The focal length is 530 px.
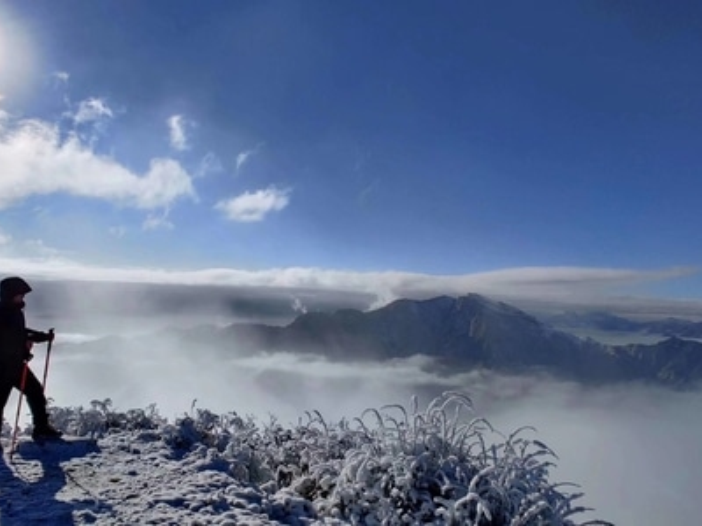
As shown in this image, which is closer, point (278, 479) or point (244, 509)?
point (244, 509)

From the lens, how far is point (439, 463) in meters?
6.08

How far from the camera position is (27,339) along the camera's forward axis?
26.0ft

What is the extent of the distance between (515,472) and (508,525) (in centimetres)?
58

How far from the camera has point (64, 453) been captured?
725 cm

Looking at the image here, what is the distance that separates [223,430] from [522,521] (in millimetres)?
5428

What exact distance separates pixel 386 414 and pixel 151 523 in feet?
10.1

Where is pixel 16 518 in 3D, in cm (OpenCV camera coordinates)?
(-326, 251, 490)

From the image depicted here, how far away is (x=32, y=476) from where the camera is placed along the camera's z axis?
627cm

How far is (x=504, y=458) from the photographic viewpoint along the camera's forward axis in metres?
6.07

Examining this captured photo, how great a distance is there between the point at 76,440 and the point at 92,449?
1.66 feet

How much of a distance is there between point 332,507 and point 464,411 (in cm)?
235

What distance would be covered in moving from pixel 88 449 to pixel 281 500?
12.4 feet

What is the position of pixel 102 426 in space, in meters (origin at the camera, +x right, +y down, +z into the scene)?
(-4.46, 2.97, 9.14)

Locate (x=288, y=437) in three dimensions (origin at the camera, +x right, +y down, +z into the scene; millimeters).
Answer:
(-1170, 3258, 9700)

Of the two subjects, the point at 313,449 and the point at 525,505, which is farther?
the point at 313,449

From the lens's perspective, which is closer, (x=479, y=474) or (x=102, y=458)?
(x=479, y=474)

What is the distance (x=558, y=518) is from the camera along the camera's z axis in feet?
17.7

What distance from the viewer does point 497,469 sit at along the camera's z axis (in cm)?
591

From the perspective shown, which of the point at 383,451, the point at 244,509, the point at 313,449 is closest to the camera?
the point at 244,509

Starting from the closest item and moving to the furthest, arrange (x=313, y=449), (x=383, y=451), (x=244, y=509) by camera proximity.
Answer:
(x=244, y=509) → (x=383, y=451) → (x=313, y=449)

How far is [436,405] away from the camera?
21.9 feet

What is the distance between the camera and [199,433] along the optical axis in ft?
27.6
